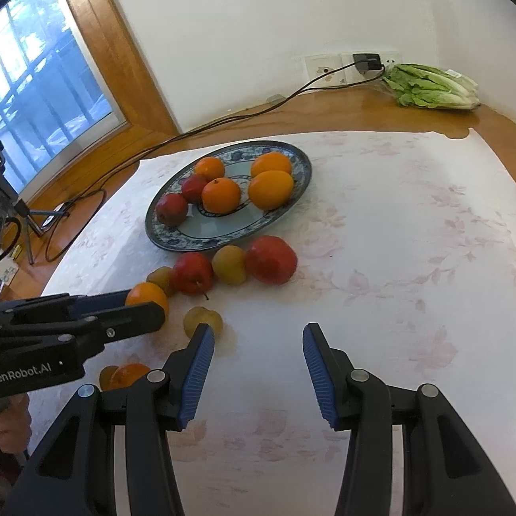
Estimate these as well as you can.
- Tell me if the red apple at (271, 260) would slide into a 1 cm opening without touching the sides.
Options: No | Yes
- No
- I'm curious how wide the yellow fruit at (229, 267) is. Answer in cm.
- 2.2 cm
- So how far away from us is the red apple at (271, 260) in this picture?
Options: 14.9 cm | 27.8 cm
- 14.9 cm
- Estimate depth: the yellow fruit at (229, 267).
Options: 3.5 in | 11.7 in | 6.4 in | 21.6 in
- 6.4 in
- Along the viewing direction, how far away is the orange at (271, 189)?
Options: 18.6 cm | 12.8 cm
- 18.6 cm
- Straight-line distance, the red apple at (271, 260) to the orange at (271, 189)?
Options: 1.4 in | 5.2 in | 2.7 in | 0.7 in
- 2.7 in
